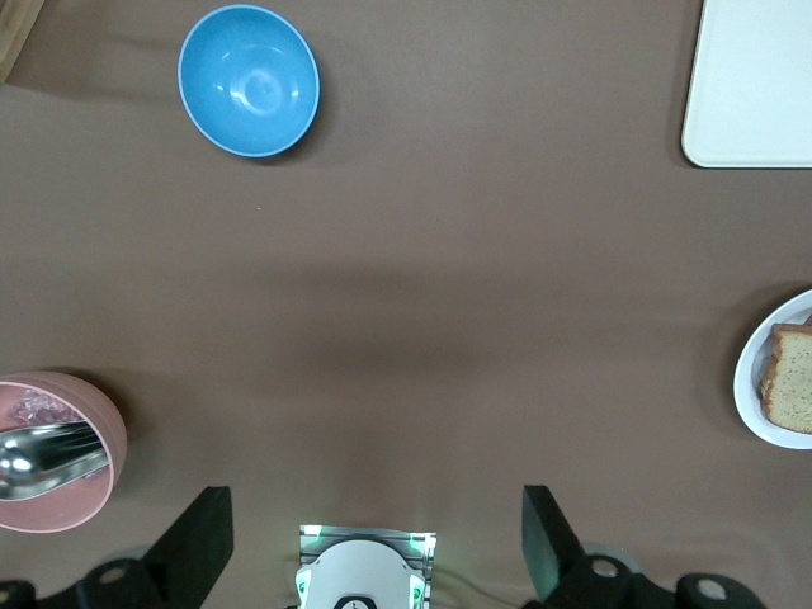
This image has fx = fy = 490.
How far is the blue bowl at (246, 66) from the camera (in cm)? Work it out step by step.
Actual size ≈ 13.3 cm
Edge pixels: (179, 81), (319, 81)
Apparent size = 319 - 179 = 140 px
Distance from the camera = focal length · actual size / apparent size = 490 · 13.3 / 140 = 46.5 cm
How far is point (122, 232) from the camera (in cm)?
56.1
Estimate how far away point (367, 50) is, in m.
0.507
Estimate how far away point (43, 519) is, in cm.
58.2
